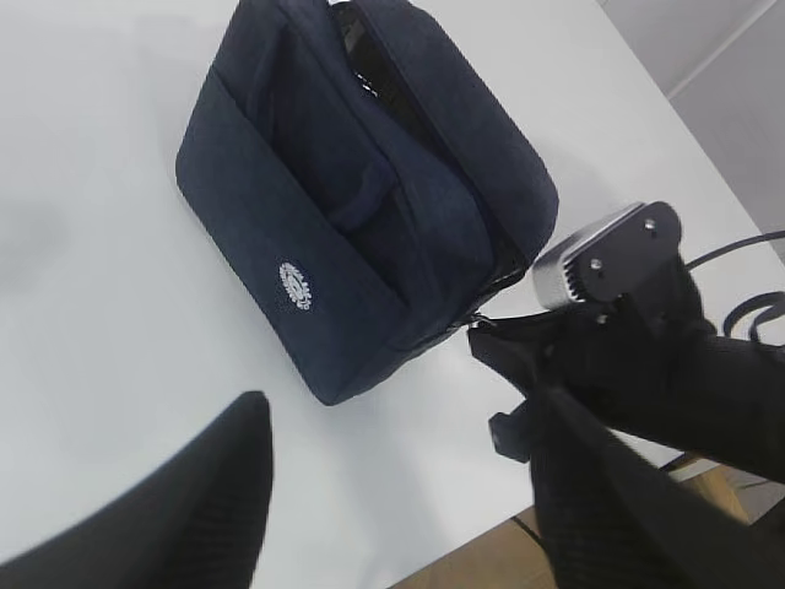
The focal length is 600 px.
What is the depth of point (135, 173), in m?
0.451
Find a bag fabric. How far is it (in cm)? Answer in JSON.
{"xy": [366, 187], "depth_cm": 29.9}
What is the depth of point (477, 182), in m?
0.338
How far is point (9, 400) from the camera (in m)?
0.353
